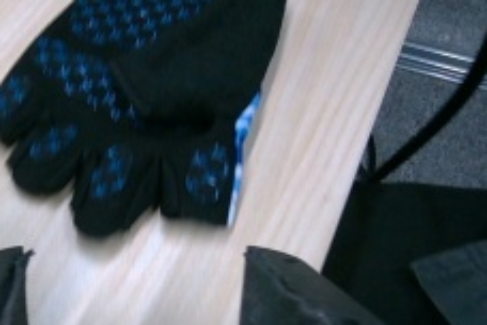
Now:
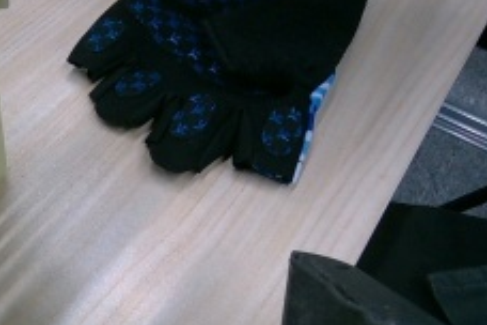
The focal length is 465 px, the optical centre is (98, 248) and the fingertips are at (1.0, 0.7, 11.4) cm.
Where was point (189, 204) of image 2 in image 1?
[122, 269]
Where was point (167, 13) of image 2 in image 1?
[75, 59]
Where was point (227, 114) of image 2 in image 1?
[147, 164]
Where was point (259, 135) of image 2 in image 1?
[183, 183]
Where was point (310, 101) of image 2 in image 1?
[235, 132]
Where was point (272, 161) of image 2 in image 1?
[200, 209]
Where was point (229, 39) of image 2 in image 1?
[141, 79]
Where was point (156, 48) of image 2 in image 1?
[68, 99]
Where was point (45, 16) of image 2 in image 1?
out of view
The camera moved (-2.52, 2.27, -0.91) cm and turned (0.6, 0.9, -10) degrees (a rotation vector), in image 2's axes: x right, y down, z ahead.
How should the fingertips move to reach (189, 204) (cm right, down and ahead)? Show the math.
Same point in image 1: (122, 269)
Lens distortion: small
Corrected for the turn = (122, 269) rotated by (-0.6, -0.9, 10) degrees = (110, 277)
Disparity in x = 110 − 189 = -79 px
Pixels from centre = 110 − 98 = 12 px
Depth = (focal length × move right − pixels from centre × move ahead) ÷ disparity = (465 × (-2.52) − 12 × (-0.91)) ÷ (-79) = (-1171.8 − (-10.92)) ÷ (-79) = -1160.88 ÷ (-79) = 14.7 cm
Right of the camera = (x − centre x) × depth ÷ focal length = (189 − 98) × 14.7 ÷ 465 = 2.9 cm
Down from the camera = (y − centre y) × depth ÷ focal length = (204 − 248) × 14.7 ÷ 465 = -1.4 cm
From the fingertips = (right, down, depth) − fingertips = (2.9, -1.4, 14.7) − (1.0, 0.7, 11.4) = (1.9, -2.1, 3.3) cm
Is that point where the fingertips would close? no
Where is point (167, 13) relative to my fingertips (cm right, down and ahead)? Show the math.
Same point in image 1: (75, 59)
Lens distortion: small
Corrected for the turn = (75, 59) rotated by (-0.6, -0.9, 10) degrees = (100, 63)
Disparity in x = 100 − 167 = -67 px
Pixels from centre = 100 − 98 = 2 px
Depth = (focal length × move right − pixels from centre × move ahead) ÷ disparity = (465 × (-2.52) − 2 × (-0.91)) ÷ (-67) = (-1171.8 − (-1.82)) ÷ (-67) = -1169.98 ÷ (-67) = 17.5 cm
Right of the camera = (x − centre x) × depth ÷ focal length = (167 − 98) × 17.5 ÷ 465 = 2.6 cm
Down from the camera = (y − centre y) × depth ÷ focal length = (13 − 248) × 17.5 ÷ 465 = -8.8 cm
From the fingertips = (right, down, depth) − fingertips = (2.6, -8.8, 17.5) − (1.0, 0.7, 11.4) = (1.6, -9.5, 6.1) cm
Is that point where the fingertips would close? no
